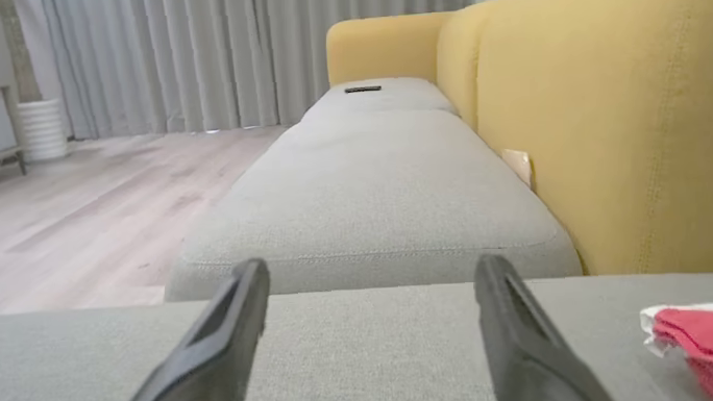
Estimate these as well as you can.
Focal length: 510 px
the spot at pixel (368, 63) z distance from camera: 290cm
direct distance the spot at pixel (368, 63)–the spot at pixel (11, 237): 190cm
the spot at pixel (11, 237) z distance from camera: 187cm
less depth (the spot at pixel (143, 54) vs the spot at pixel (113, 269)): The spot at pixel (113, 269)
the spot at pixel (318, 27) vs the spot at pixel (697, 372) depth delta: 341cm
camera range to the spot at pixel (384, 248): 65cm
